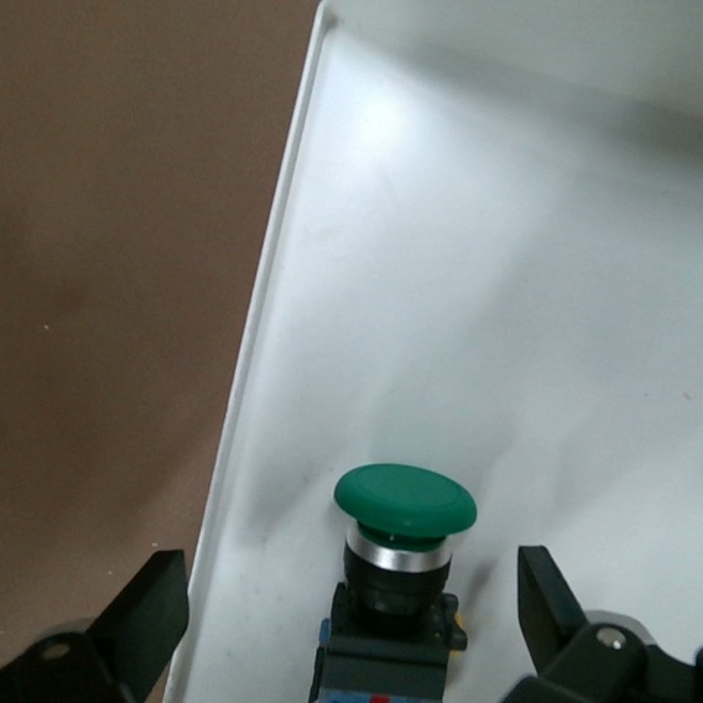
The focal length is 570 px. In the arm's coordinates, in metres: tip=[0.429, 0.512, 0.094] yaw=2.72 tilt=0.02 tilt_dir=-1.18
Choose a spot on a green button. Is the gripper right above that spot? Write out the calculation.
Green button: at (404, 507)
Spot straight below the gripper: (352, 560)
Gap right in the image ≈ 0.015 m
Gap up in the image ≈ 0.022 m
Image right, in the arm's axes = (cos(yaw), sin(yaw)) = (cos(2.72), sin(2.72)) = (-0.912, 0.409)
Image up, in the arm's axes = (-sin(yaw), cos(yaw)) = (-0.409, -0.912)
Move = gap right × image right + gap up × image up = 0.015 × (-0.912, 0.409) + 0.022 × (-0.409, -0.912) = (-0.023, -0.014) m
New position = tip + move = (0.429, 0.512) + (-0.023, -0.014) = (0.406, 0.498) m
Length of the move = √((-0.023)² + (-0.014)²) = 0.027 m
Lined up (within 0.02 m)? 0.027 ≥ 0.02, so no
